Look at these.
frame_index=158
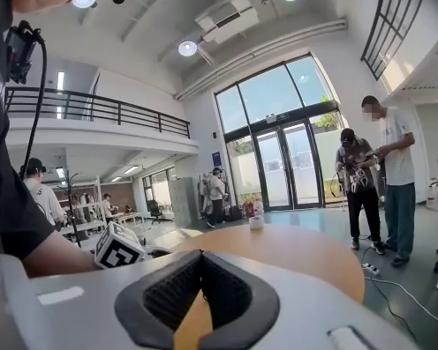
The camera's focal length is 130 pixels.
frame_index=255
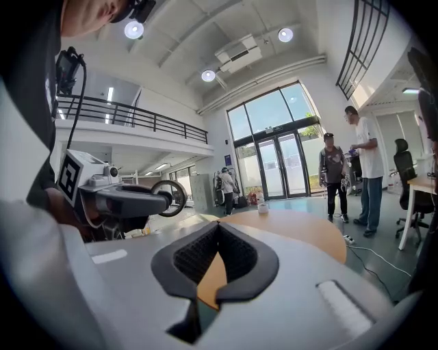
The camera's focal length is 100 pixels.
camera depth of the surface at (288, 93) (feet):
9.6
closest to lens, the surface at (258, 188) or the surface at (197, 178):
surface at (258, 188)
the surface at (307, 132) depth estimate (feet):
9.0
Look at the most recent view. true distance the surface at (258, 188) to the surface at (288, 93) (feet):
12.5
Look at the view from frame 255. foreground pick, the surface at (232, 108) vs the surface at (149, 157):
surface at (149, 157)
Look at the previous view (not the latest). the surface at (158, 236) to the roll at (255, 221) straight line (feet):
10.9
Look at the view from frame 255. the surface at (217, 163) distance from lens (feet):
14.5
